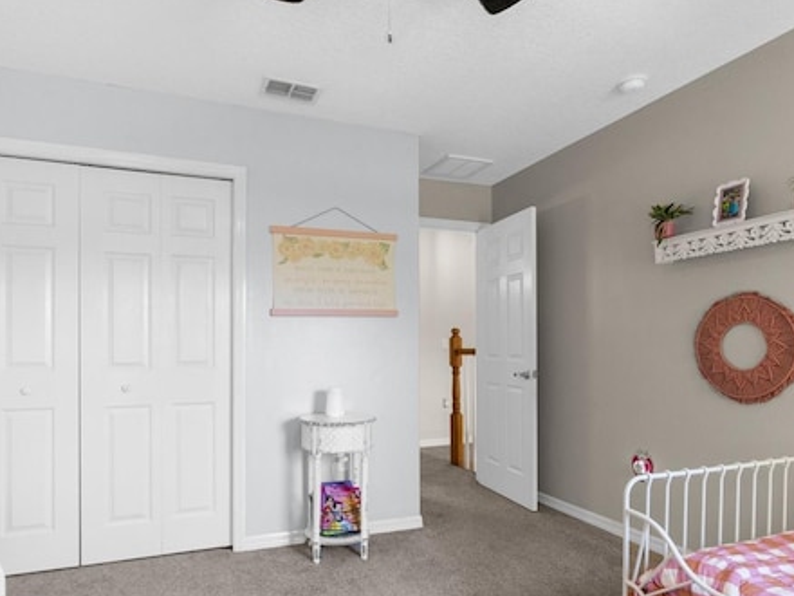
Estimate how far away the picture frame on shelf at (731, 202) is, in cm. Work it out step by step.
Edges: (747, 178), (713, 226)
True size ≈ 27.0 cm
Apparent size = √((747 − 713)² + (226 − 178)²) = 59 px
Focal length ≈ 570 px
Distance = focal length × true size ÷ apparent size = 570 × 27.0 ÷ 59 = 260.8 cm
